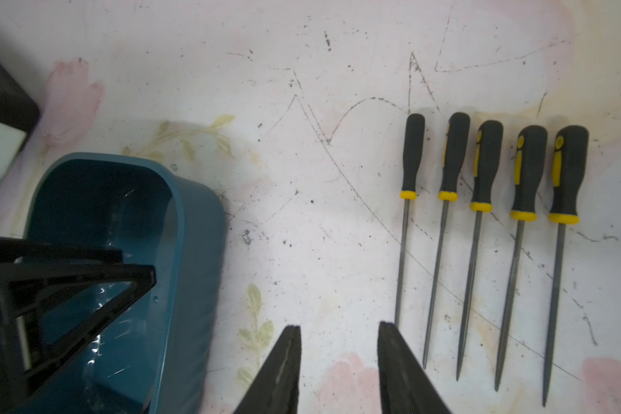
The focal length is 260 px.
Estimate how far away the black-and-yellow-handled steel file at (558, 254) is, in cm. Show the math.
True span ~ 17.4 cm
Endpoints: (542, 398), (573, 125)
Span in pixels = sqrt((573 - 542)**2 + (398 - 125)**2) = 275 px
Depth = focal length * true span / span in pixels = 260 * 17.4 / 275 = 16.5 cm
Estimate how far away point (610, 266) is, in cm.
17.4
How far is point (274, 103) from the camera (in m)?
0.250
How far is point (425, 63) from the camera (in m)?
0.219
